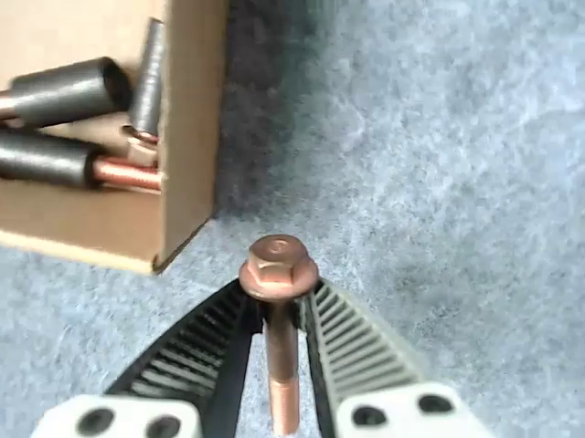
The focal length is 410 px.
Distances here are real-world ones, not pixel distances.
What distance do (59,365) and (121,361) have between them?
0.108 feet

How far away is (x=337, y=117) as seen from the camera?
0.457 feet

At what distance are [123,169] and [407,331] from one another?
0.124 meters

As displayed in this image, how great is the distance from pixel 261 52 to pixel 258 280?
74mm

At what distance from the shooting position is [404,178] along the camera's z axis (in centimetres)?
14.4

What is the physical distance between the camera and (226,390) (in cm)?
8.9

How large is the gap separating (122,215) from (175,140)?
1.77 inches

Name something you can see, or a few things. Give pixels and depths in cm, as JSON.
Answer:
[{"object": "copper bolt", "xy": [281, 347], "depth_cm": 12.4}, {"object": "cardboard box", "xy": [188, 138], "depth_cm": 11.7}]

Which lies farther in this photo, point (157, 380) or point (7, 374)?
point (7, 374)

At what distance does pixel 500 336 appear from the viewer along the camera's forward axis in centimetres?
16.1

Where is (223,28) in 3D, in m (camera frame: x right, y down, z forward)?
(-0.022, -0.059, 0.129)

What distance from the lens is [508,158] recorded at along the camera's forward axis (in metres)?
0.138

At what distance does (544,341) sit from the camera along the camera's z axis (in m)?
0.160

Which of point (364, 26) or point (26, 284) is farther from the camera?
point (26, 284)

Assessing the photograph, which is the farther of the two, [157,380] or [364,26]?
[364,26]

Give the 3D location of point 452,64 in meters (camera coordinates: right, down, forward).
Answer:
(0.050, -0.048, 0.129)

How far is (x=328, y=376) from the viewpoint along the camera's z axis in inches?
3.41

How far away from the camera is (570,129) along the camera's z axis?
0.132 m
